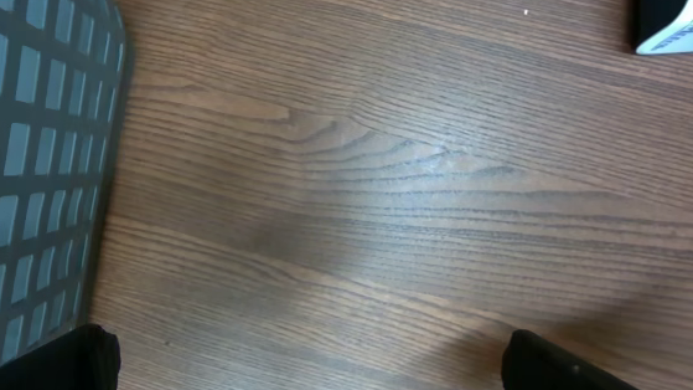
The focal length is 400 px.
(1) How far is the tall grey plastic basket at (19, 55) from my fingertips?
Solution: Distance from the claw tips to the tall grey plastic basket at (19, 55) is estimated at 19.6 cm.
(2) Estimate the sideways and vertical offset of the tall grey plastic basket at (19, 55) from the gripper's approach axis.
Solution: The in-plane displacement from the gripper axis to the tall grey plastic basket at (19, 55) amounts to 13.6 cm left and 5.3 cm up.
